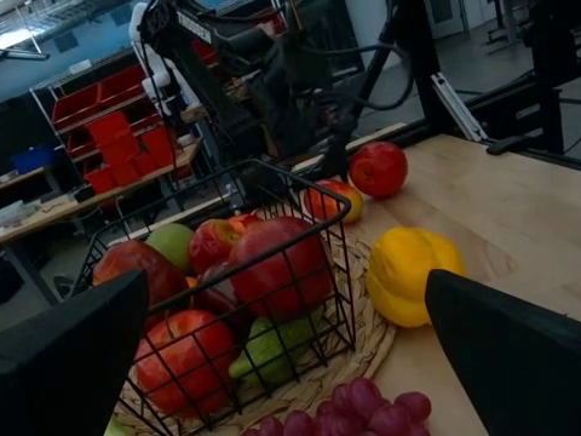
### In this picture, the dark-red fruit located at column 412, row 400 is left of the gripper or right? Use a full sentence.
To bring the tool in line with the dark-red fruit located at column 412, row 400, nudge it right.

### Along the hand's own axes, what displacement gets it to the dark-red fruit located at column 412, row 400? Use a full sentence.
Move the gripper 8.1 centimetres to the right, 12.7 centimetres down and 8.9 centimetres forward.

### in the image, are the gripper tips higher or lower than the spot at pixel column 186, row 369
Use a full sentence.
In the image, the gripper tips appear higher than the spot at pixel column 186, row 369.

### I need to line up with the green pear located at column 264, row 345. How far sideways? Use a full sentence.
The sideways correction needed to align the end effector with the green pear located at column 264, row 345 is 0.8 centimetres to the left.

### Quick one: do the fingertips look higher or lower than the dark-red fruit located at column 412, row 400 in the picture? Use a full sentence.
In the picture, the fingertips appear higher than the dark-red fruit located at column 412, row 400.

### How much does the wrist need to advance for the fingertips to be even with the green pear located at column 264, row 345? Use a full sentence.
Moving straight along its axis, the tool tip reaches the level of the green pear located at column 264, row 345 after 15.9 centimetres.

